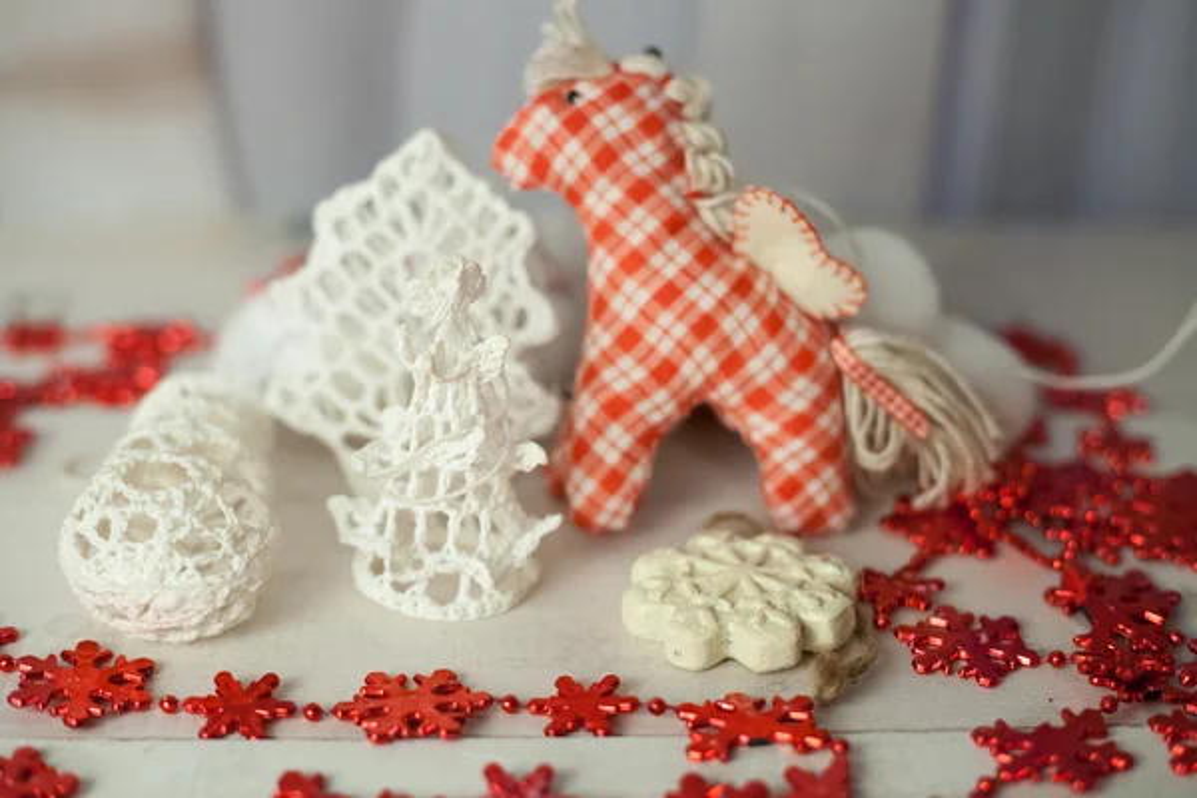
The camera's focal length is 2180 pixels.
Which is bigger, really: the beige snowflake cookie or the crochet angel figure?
the crochet angel figure
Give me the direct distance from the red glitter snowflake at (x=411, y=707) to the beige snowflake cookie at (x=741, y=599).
around 8.7 cm
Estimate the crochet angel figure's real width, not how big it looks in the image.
around 4.7 cm
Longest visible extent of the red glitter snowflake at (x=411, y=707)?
around 3.8 cm
